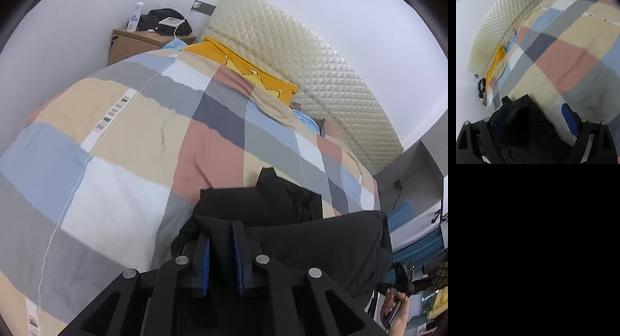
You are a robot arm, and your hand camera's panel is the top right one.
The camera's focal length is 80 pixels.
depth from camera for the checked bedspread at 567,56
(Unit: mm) I'd say 267 millimetres.
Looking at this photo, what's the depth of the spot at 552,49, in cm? 33.2 centimetres, roughly.
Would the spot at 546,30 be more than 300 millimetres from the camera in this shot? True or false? true
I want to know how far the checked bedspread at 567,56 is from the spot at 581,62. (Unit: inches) roughly 2.5 inches
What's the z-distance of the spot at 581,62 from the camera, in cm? 22.0 centimetres or so.
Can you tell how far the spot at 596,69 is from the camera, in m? 0.182 metres.
